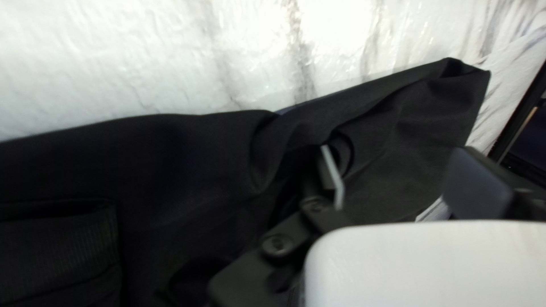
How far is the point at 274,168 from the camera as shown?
13.0cm

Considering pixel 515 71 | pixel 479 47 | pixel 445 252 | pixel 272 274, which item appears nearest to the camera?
pixel 445 252

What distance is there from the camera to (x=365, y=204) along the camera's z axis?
0.205 meters

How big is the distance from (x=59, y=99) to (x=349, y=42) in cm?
12.6

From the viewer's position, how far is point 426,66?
0.194m

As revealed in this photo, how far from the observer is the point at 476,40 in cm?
22.9

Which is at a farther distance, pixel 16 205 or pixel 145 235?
pixel 145 235

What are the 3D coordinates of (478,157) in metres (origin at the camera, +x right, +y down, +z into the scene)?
(0.093, 0.001, 0.132)

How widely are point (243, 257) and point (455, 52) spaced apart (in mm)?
220

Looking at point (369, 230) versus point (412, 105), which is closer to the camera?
point (369, 230)

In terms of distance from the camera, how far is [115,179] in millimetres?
107

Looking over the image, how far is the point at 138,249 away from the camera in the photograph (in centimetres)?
12.1

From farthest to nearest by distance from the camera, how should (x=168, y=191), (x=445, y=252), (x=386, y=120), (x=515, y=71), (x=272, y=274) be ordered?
(x=515, y=71)
(x=386, y=120)
(x=168, y=191)
(x=272, y=274)
(x=445, y=252)

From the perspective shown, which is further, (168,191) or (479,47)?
(479,47)

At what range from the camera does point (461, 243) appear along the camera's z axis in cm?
7.1

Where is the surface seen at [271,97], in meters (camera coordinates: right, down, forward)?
(0.002, -0.027, 0.140)

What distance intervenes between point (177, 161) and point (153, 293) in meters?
0.066

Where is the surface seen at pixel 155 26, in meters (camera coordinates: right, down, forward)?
(-0.035, -0.040, 0.095)

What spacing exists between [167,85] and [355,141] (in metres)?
0.097

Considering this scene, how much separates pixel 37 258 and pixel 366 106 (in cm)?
15.9

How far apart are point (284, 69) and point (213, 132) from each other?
0.046 metres

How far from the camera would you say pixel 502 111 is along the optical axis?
38.5 cm

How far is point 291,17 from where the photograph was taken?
0.122 meters
